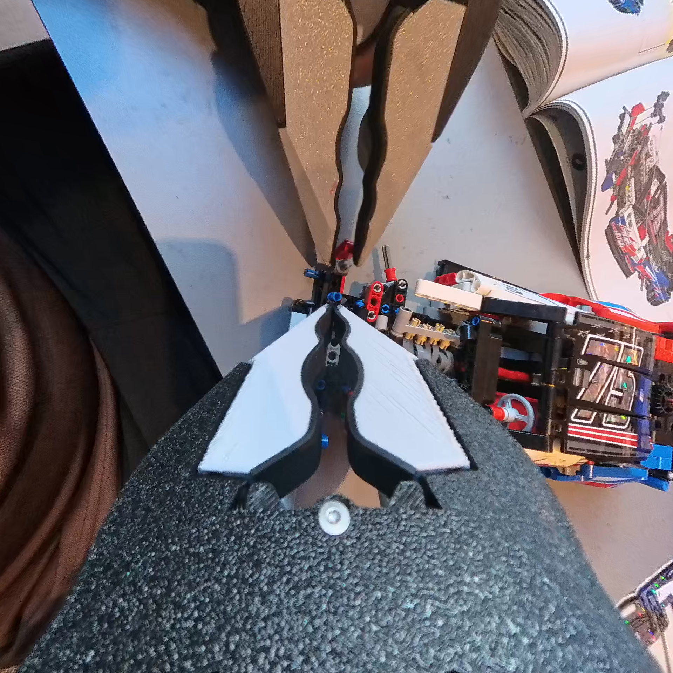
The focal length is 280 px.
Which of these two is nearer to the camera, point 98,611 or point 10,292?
point 98,611

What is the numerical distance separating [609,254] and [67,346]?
429 millimetres

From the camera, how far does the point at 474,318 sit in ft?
0.51

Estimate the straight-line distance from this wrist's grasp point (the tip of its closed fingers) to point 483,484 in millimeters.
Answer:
108

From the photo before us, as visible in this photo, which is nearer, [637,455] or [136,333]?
[637,455]

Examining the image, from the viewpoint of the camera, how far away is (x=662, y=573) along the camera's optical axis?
0.27 meters

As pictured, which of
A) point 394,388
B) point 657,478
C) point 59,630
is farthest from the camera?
point 657,478

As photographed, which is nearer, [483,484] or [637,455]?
[483,484]

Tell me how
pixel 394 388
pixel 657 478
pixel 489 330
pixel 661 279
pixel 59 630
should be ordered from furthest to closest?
pixel 661 279, pixel 657 478, pixel 489 330, pixel 394 388, pixel 59 630

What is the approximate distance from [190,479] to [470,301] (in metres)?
0.15

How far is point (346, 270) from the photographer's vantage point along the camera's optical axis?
162 millimetres

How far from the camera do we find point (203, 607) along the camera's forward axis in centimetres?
4.1

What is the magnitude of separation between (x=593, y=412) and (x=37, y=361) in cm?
31.0

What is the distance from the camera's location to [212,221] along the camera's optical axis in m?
0.16

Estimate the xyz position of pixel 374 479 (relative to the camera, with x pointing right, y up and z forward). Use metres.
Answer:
(0.010, -0.037, 0.073)

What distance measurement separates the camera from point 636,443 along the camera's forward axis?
15.7cm

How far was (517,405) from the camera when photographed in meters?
0.16

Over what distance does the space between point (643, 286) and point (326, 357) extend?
12.54 inches

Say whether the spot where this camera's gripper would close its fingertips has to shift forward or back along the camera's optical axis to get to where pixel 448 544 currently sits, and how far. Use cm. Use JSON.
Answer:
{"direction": "back", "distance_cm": 10.5}

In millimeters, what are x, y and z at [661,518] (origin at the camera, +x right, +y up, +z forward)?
(307, -172, 266)

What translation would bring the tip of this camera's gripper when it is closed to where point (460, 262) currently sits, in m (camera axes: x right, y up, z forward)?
(0.092, 0.041, 0.057)

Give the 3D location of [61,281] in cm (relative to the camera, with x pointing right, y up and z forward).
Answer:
(-20.3, 4.0, 20.8)

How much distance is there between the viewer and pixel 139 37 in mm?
153

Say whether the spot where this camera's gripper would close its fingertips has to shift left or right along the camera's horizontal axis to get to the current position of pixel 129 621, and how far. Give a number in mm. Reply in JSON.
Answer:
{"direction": "left", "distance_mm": 29}

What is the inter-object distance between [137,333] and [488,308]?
24.8cm

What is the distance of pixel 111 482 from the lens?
211 millimetres

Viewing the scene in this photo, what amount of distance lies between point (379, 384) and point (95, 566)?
0.07m
